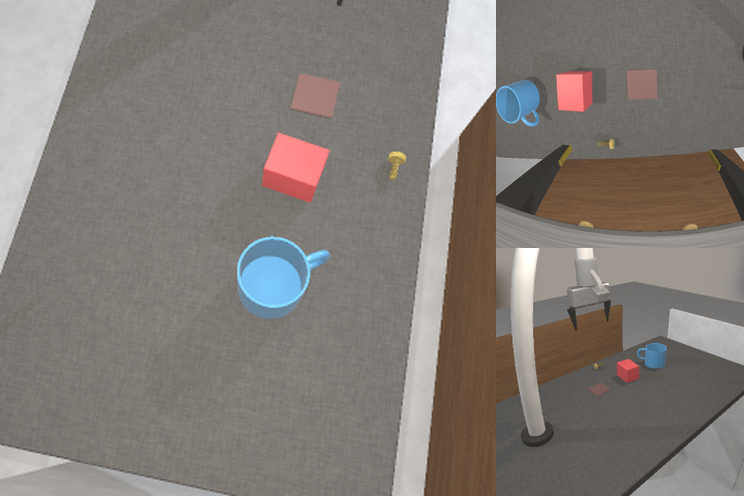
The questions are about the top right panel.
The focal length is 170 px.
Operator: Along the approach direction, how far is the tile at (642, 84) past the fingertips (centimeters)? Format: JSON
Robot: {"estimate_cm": 24.7}
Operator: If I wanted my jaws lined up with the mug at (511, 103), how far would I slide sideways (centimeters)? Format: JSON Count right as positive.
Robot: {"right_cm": -34.2}
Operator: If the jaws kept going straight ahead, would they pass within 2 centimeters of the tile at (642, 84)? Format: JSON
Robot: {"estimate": true}
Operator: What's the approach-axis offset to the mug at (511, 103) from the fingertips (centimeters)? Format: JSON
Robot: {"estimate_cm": 23.2}
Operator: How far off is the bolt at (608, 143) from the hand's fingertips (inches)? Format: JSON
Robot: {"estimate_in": 11.0}
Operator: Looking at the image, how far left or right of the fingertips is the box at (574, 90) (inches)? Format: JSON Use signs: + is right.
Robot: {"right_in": -5.0}
